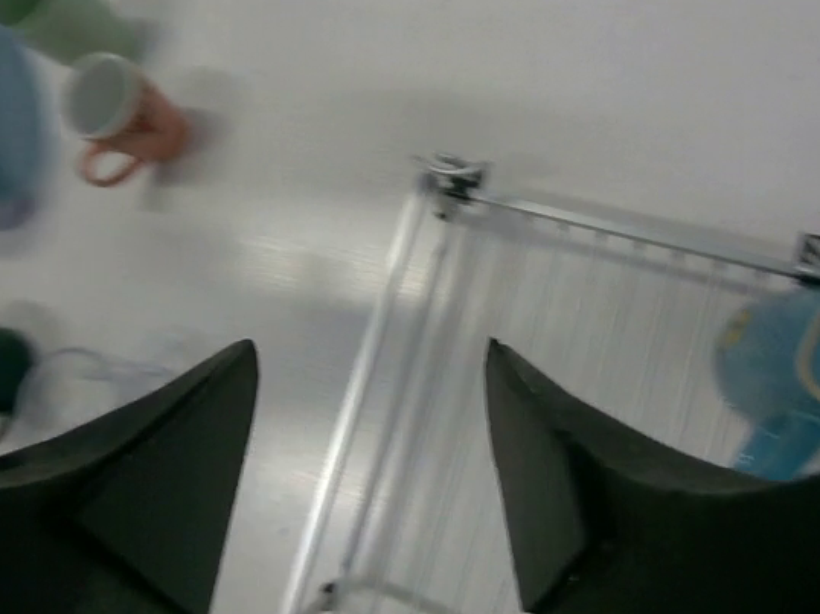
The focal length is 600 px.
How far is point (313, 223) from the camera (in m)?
0.488
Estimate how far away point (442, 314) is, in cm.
44.7
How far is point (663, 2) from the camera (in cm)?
44.1
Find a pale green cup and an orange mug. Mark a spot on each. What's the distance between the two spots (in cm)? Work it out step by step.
Pale green cup: at (48, 2), depth ≈ 46.4 cm
Orange mug: at (122, 121), depth ≈ 44.9 cm
Offset across the image ≈ 11.8 cm
Depth offset = 46.4 - 44.9 = 1.5 cm
Total distance = √(offset across the image² + depth offset²) = √(11.8² + 1.5²) = 11.9 cm
